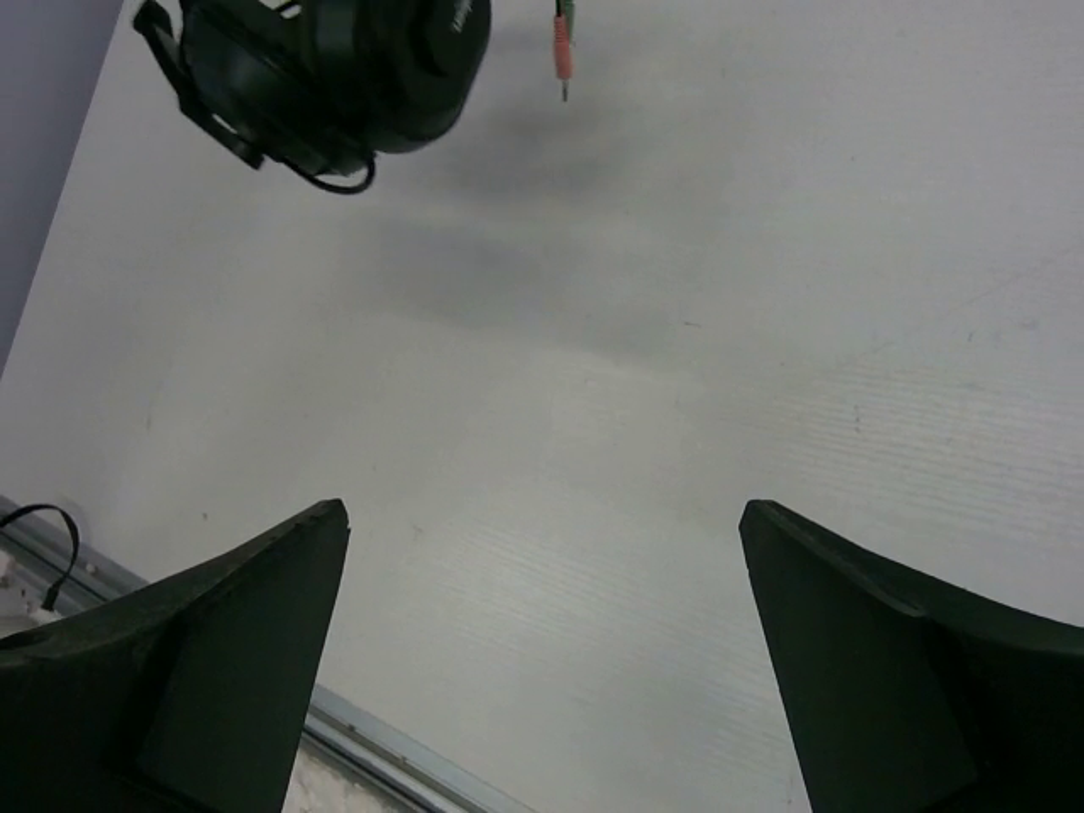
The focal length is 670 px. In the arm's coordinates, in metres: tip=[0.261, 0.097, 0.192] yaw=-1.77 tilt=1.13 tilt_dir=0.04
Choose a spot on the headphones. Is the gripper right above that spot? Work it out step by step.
Headphones: at (314, 85)
Spot straight below the gripper: (734, 542)
Error right in the image ~ -0.108 m
Error up in the image ~ 0.169 m
Image right, in the arm's axes = (cos(yaw), sin(yaw)) = (cos(-1.77), sin(-1.77)) = (-0.198, -0.980)
Image up, in the arm's axes = (-sin(yaw), cos(yaw)) = (0.980, -0.198)
Move = error right * image right + error up * image up = -0.108 * (-0.198, -0.980) + 0.169 * (0.980, -0.198) = (0.187, 0.072) m
New position = tip + move = (0.261, 0.097) + (0.187, 0.072) = (0.448, 0.169) m
Distance to move = sqrt(0.187**2 + 0.072**2) = 0.200 m
Lined up (within 0.02 m)? 0.200 >= 0.02, so no
